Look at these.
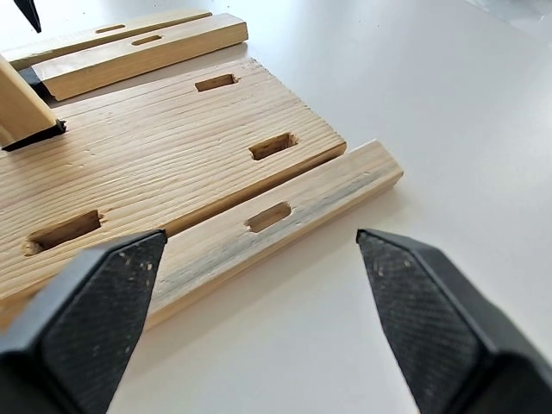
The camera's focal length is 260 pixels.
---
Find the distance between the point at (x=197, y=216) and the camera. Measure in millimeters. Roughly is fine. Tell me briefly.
Estimated at 145 mm.
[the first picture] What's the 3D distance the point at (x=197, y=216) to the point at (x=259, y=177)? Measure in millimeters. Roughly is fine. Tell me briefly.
It comes to 43 mm.
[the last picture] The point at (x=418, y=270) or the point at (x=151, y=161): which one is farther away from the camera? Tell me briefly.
The more distant is the point at (x=151, y=161).
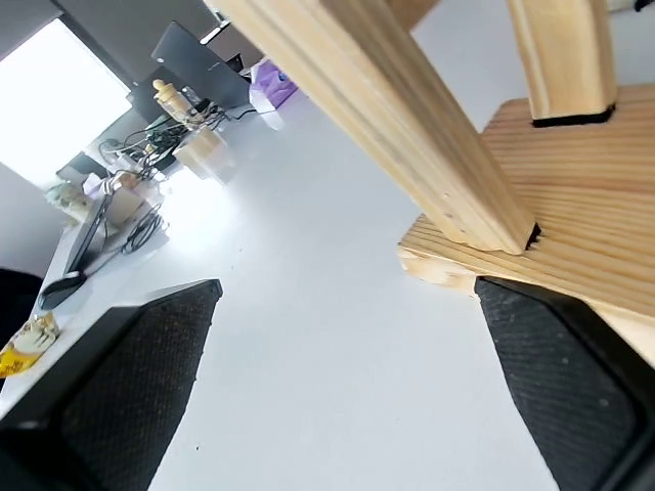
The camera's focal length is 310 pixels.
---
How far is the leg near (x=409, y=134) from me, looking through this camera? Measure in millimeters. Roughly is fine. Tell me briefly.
Maybe 104 mm.
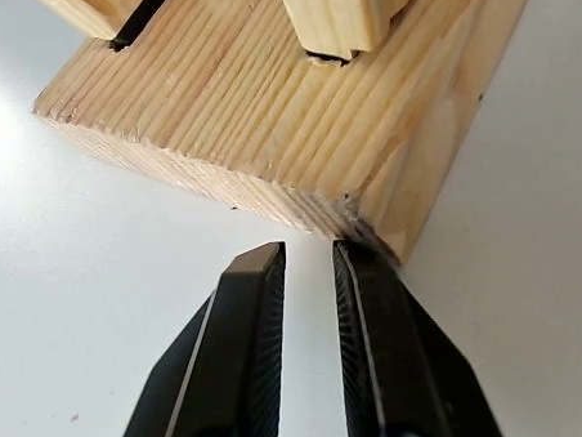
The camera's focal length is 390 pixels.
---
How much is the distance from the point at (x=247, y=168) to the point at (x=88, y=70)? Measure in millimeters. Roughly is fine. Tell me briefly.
Estimated: 96 mm.
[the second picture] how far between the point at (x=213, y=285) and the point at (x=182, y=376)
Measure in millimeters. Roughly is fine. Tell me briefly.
Best guess: 28 mm.
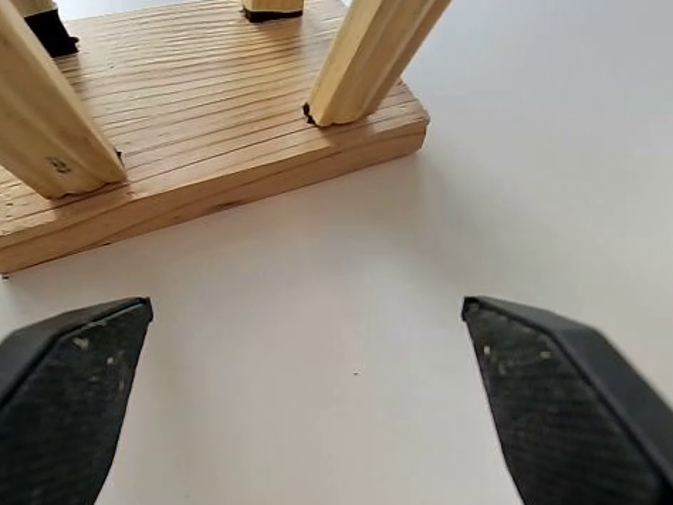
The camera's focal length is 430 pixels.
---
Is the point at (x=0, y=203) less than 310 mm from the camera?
Yes.
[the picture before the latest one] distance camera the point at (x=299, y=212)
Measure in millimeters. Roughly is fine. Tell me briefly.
96 mm from the camera.
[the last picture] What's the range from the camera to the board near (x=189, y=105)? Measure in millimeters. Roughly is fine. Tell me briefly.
I'd estimate 193 mm.
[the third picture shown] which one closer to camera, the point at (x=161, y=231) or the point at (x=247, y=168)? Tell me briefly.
the point at (x=247, y=168)
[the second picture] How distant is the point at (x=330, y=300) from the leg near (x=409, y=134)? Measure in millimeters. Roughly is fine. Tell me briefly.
Around 147 mm.
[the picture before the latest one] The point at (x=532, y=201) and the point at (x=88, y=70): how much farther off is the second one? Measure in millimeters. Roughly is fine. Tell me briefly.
Depth difference is 50 mm.
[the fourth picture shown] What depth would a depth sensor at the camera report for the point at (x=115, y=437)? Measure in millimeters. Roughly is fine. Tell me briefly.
Its depth is about 81 mm.
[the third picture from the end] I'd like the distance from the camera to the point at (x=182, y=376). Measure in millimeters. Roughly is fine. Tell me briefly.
Maybe 77 mm.
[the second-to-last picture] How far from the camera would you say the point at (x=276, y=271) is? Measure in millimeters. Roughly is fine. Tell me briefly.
Roughly 80 mm.
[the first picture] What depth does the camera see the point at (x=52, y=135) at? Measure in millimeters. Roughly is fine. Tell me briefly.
It's about 170 mm away.
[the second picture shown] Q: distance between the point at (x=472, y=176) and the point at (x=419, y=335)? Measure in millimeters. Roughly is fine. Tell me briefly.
I get 93 mm.
